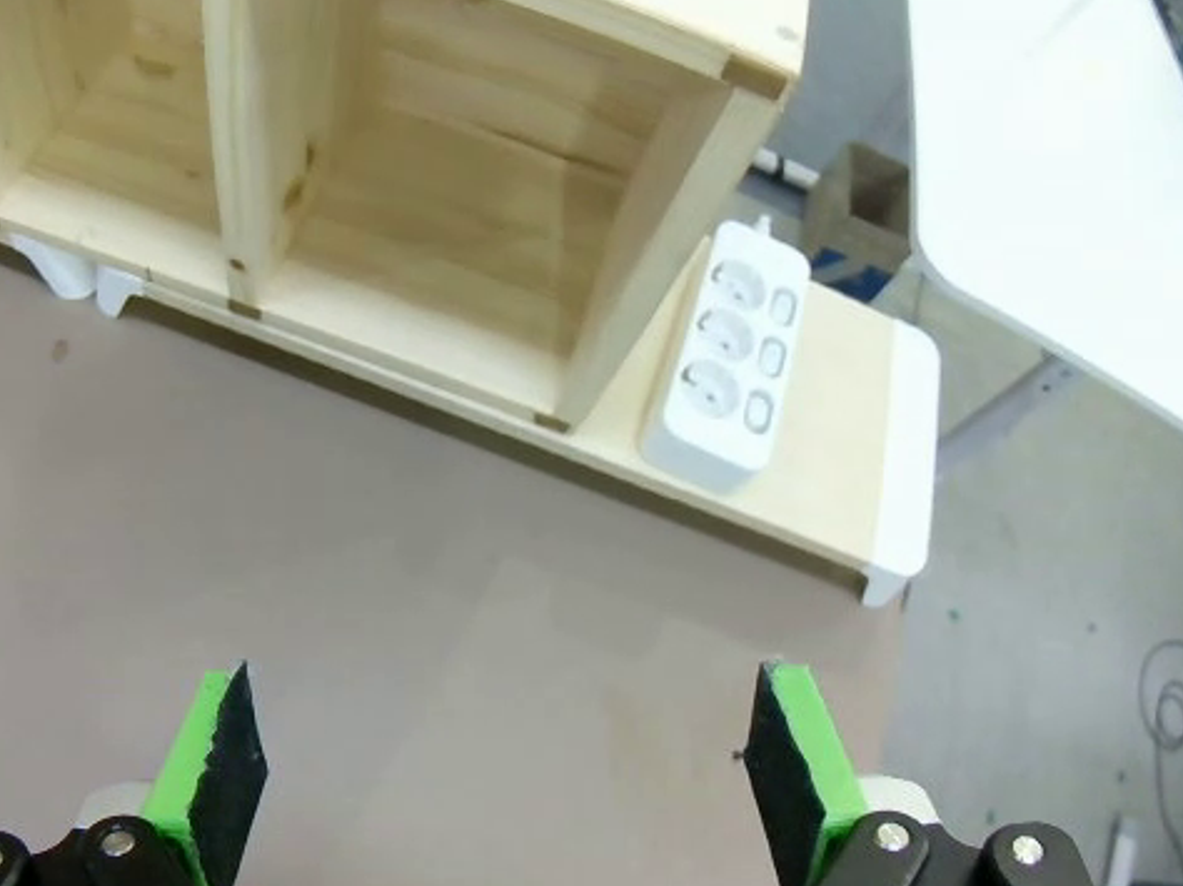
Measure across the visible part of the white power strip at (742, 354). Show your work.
True span ≈ 7.4 cm
Opposite edges: (676, 334), (791, 370)
Apparent span = √((791 − 676)² + (370 − 334)²) = 121 px
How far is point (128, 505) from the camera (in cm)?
50.9
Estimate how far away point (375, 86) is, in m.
0.551
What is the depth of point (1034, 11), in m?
1.057
